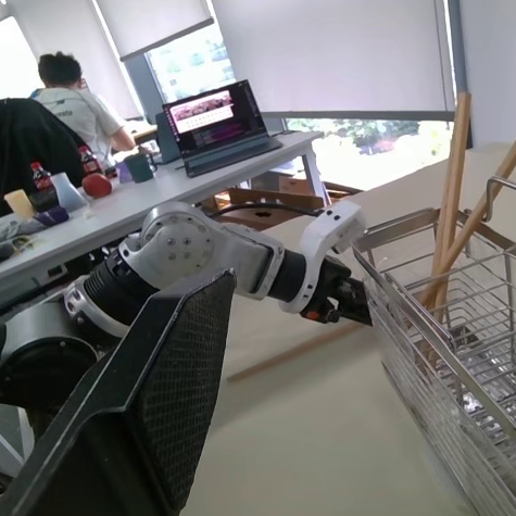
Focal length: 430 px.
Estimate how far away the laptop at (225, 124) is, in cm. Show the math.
Physical span ≈ 30.0 cm
Opposite edges: (176, 141), (260, 113)
Span in pixels = √((260 − 176)² + (141 − 113)²) = 89 px
Depth = focal length × physical span ÷ span in pixels = 430 × 30.0 ÷ 89 = 144.9 cm
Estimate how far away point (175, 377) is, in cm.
6.8
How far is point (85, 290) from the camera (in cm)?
32.7
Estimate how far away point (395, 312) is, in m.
0.26
